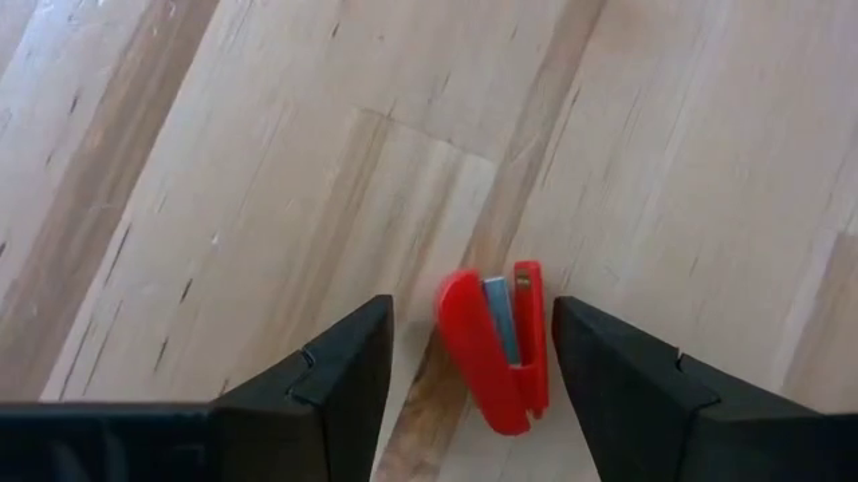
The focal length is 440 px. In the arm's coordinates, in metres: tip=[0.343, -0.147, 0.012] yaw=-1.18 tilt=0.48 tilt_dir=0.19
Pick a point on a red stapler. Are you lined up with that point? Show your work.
Red stapler: at (492, 332)
Going straight down, the gripper lands at: (472, 320)
Gap right in the picture ≈ 0.004 m
Gap up in the picture ≈ -0.003 m
Picture right, in the arm's axes = (cos(yaw), sin(yaw)) = (cos(-1.18), sin(-1.18)) = (0.381, -0.925)
Picture up, in the arm's axes = (-sin(yaw), cos(yaw)) = (0.925, 0.381)
Move = gap right × picture right + gap up × picture up = 0.004 × (0.381, -0.925) + (-0.003) × (0.925, 0.381) = (-0.001, -0.005) m
Target = tip + move = (0.343, -0.147) + (-0.001, -0.005) = (0.342, -0.152) m
Length of the move = √((-0.001)² + (-0.005)²) = 0.005 m
Lined up (within 0.02 m)? 0.005 < 0.02, so yes
